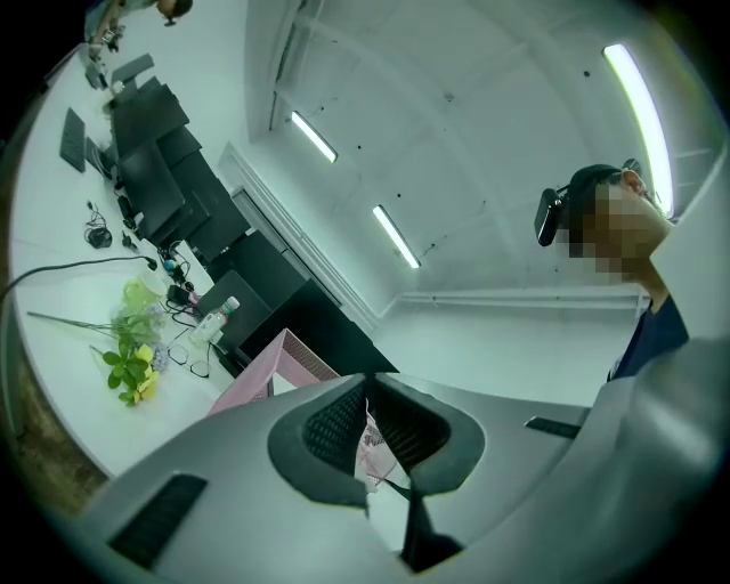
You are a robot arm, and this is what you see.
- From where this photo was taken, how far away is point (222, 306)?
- 44.7 cm
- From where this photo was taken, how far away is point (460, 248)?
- 241.3 cm
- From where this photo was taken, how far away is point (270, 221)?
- 295.9 cm
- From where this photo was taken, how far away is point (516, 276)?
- 198.7 cm
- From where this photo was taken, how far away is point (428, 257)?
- 300.9 cm
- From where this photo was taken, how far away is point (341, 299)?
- 346.5 cm
